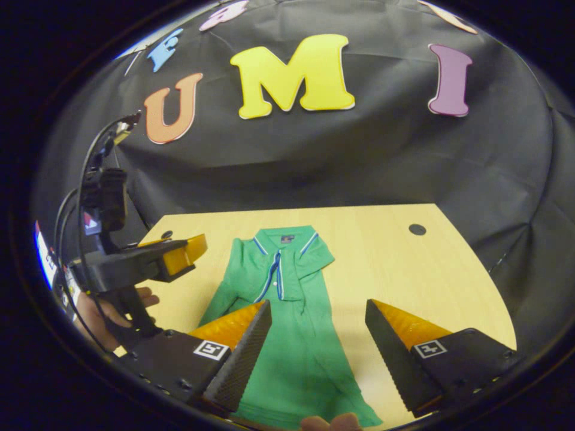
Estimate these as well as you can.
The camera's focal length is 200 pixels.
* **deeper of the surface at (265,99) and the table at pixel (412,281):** The surface at (265,99)
